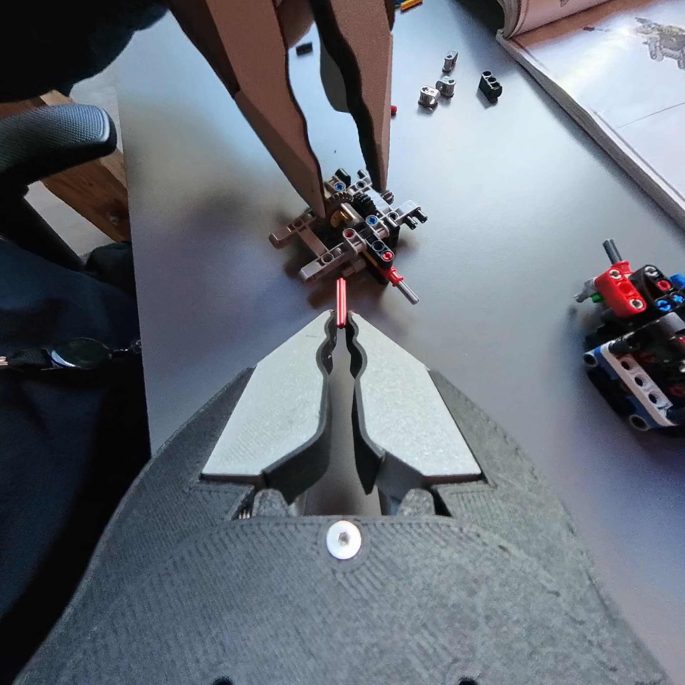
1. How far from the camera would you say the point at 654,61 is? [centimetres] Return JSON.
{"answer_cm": 20.6}
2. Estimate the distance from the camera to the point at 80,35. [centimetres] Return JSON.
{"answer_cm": 19.1}
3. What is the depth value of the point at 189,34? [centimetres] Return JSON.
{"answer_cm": 11.1}
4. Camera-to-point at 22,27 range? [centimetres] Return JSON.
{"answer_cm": 17.9}
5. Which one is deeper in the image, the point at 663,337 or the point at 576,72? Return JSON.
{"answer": "point at 576,72"}
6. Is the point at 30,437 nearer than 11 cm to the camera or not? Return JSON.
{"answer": false}
